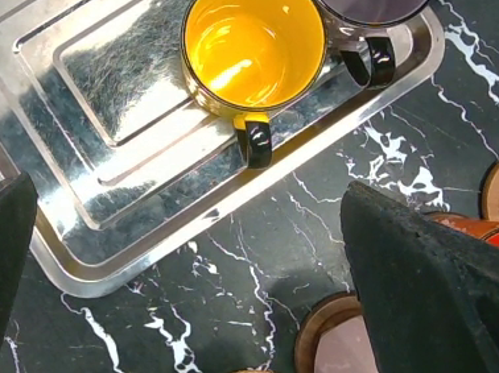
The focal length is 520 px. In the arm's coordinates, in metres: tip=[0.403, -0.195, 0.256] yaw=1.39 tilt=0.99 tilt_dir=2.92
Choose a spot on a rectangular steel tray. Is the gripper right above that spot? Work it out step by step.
Rectangular steel tray: pixel (44, 49)
Spot straight below the gripper: (169, 188)
Offset right in the picture: about -0.095 m
Offset up in the picture: about 0.105 m
Picture right, in the arm's axes = (cos(yaw), sin(yaw)) = (cos(1.39), sin(1.39)) = (0.180, 0.984)
Picture up, in the arm's axes = (-sin(yaw), cos(yaw)) = (-0.984, 0.180)
Move = offset right * picture right + offset up * picture up = -0.095 * (0.180, 0.984) + 0.105 * (-0.984, 0.180) = (-0.120, -0.075) m
New position = tip + move = (0.403, -0.195) + (-0.120, -0.075) = (0.283, -0.270) m
Distance to move = sqrt((-0.120)^2 + (-0.075)^2) = 0.142 m
Lined up (within 0.02 m)? 0.142 >= 0.02, so no
